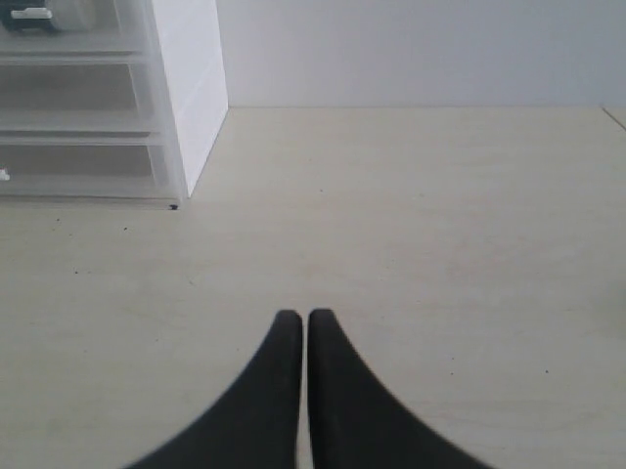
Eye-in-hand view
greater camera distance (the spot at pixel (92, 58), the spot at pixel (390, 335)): the spot at pixel (92, 58)
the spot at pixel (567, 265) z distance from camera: 40 cm
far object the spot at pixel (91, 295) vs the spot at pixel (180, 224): the spot at pixel (180, 224)
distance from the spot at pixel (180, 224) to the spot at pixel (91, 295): 10 cm
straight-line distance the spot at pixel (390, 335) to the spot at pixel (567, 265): 17 cm
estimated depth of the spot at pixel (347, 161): 55 cm
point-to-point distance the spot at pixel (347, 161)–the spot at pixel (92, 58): 28 cm
